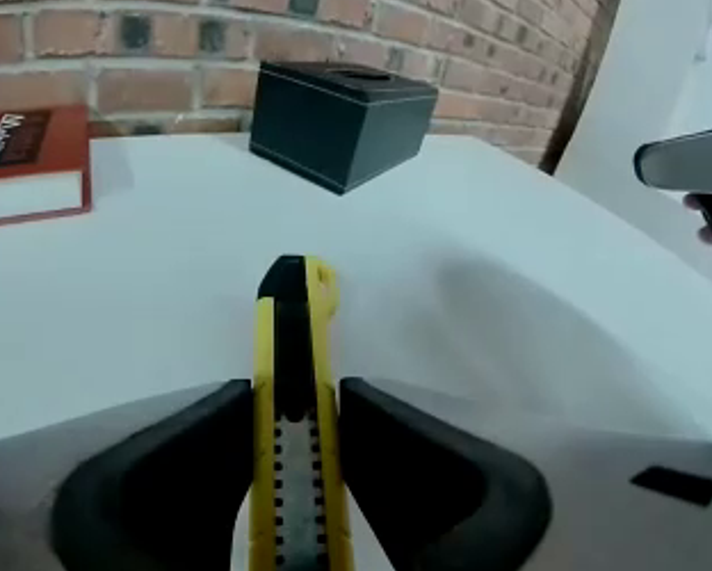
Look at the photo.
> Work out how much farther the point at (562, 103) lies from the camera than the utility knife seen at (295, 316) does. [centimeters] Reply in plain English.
Roughly 77.0 cm.
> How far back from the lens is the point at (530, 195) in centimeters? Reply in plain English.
Around 44.9 cm.
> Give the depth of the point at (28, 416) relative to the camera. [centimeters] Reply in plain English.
It's about 10.1 cm away.
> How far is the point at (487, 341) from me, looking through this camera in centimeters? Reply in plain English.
Maybe 21.9 cm.
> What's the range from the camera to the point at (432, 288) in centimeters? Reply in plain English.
24.1 cm.
